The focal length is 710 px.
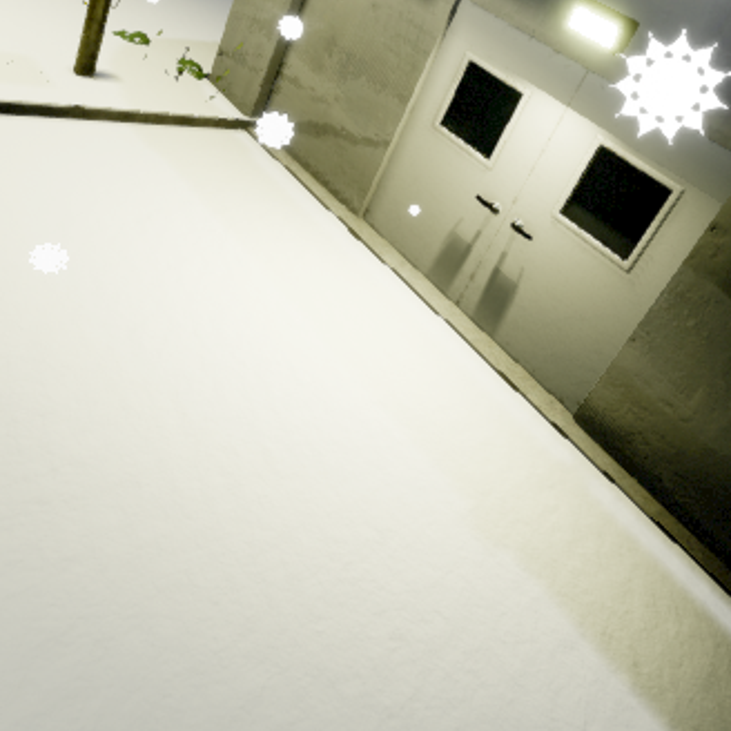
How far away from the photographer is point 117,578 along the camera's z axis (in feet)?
11.9

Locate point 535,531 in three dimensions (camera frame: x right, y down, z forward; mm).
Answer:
(1137, 1049, 5013)

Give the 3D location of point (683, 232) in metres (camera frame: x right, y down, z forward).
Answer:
(2.38, -1.01, 5.21)

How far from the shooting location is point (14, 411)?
405cm

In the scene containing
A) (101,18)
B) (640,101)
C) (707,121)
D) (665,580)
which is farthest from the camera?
(101,18)

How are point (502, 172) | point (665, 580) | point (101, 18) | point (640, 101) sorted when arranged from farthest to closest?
point (101, 18)
point (502, 172)
point (665, 580)
point (640, 101)

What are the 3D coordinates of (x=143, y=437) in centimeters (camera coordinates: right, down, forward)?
(-128, 38, 428)

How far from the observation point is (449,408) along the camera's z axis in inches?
222

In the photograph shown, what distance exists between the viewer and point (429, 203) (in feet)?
22.4

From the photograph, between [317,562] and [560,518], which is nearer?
[317,562]

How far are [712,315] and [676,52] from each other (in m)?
4.40

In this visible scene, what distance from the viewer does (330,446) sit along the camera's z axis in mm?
4811

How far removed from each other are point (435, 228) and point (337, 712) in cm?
442

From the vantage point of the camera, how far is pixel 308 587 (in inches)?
157

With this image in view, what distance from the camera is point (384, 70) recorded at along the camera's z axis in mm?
6781

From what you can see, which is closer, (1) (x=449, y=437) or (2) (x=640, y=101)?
(2) (x=640, y=101)

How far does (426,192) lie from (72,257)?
3320 mm

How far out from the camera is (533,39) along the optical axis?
224 inches

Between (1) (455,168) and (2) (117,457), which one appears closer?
(2) (117,457)

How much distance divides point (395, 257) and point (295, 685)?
439 cm

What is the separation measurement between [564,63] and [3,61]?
547 centimetres

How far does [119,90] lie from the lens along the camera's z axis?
7307 millimetres

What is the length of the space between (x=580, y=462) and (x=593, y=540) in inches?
30.2
